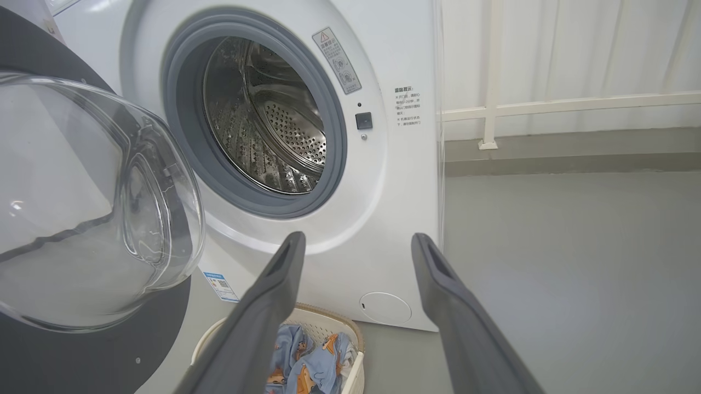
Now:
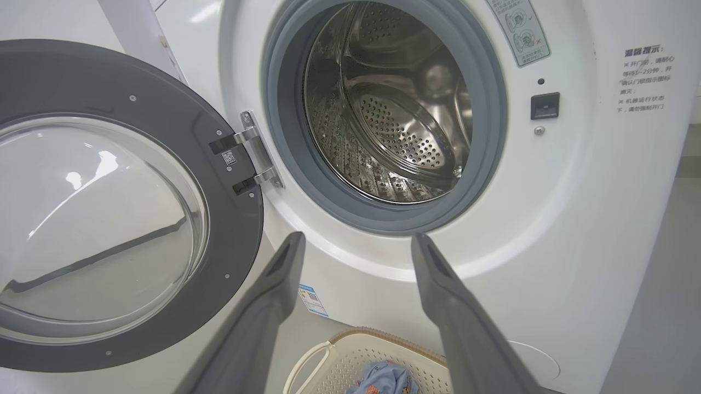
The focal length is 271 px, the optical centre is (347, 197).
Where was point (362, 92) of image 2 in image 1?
[266, 98]
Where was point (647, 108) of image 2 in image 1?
[412, 123]
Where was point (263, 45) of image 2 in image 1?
[162, 57]
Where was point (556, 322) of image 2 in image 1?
[396, 272]
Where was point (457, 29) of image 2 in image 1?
[305, 65]
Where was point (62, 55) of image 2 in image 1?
out of view
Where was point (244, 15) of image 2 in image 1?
[144, 31]
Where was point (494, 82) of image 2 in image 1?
[332, 103]
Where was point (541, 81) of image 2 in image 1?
[359, 104]
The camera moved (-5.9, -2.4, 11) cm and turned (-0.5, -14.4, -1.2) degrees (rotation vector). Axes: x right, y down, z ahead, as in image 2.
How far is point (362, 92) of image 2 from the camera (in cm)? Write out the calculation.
Same point in image 1: (266, 98)
Lens distortion: small
With the camera's turn undone = (266, 98) rotated by (0.5, 14.4, 1.2) degrees = (338, 98)
Parallax in x = 338 - 362 = -24 px
Pixels from centre = 338 - 347 = -9 px
Depth = (focal length · move right - pixels from centre · move ahead) / parallax = (271 · (-5.9) - (-9) · 11) / (-24) = (-1598.9 - (-99)) / (-24) = -1499.9 / (-24) = 62.5 cm
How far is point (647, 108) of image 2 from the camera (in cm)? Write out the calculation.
Same point in image 1: (412, 123)
Lens distortion: too large to triangulate
Estimated depth ≈ 18.4 cm
